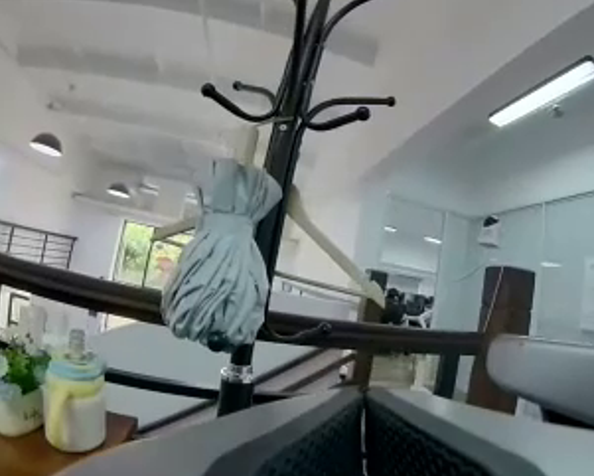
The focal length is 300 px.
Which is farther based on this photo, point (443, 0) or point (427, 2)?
point (427, 2)

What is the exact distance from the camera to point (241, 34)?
302.5 cm

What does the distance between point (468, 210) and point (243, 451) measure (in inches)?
167.42

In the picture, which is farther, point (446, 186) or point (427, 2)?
point (446, 186)

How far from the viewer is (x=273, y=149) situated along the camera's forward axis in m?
0.44

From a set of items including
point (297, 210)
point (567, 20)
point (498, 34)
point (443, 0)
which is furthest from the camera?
point (443, 0)

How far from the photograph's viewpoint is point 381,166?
2415 mm

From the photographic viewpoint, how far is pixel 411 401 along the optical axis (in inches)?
3.31

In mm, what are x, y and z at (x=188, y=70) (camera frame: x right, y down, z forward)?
(-1509, -2217, 3724)

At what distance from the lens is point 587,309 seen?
5.984 ft

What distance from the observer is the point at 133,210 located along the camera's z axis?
6130 millimetres

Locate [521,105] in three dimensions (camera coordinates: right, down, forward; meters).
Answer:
(1.862, -1.172, 1.970)

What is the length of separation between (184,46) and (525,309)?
417.6 centimetres

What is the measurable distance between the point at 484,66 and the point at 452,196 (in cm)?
274.5

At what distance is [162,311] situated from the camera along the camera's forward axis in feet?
1.07

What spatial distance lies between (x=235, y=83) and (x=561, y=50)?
1.27m

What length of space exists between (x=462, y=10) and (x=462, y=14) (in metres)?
0.04

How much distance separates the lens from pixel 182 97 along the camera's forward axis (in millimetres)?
4207

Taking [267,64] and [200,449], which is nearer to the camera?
[200,449]

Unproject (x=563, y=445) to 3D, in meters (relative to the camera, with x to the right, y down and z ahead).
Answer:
(0.061, 0.051, 0.044)

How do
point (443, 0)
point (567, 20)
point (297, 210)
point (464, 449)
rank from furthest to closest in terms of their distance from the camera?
point (443, 0) → point (567, 20) → point (297, 210) → point (464, 449)

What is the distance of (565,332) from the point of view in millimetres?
1991

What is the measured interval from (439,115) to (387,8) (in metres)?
1.66
